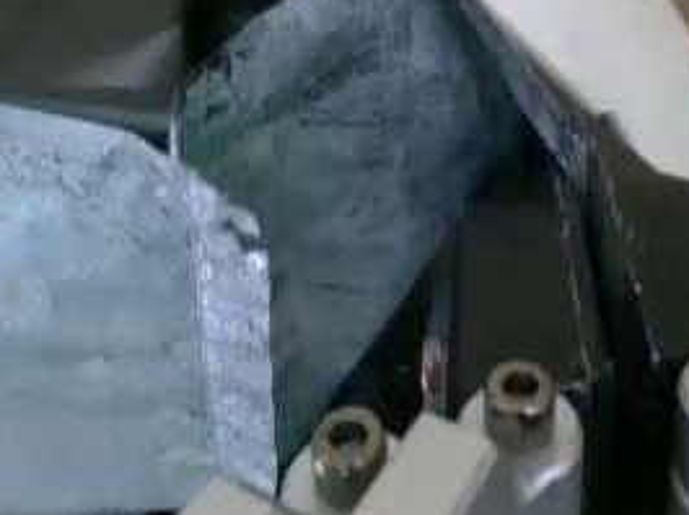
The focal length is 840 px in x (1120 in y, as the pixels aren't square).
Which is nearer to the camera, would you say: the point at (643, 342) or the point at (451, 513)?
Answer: The point at (451, 513)
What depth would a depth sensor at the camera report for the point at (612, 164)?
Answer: 118 millimetres
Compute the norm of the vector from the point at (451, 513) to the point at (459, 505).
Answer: 1 millimetre
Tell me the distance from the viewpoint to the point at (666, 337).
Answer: 93 millimetres
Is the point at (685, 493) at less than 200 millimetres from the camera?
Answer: Yes
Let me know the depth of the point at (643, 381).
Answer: 93 millimetres
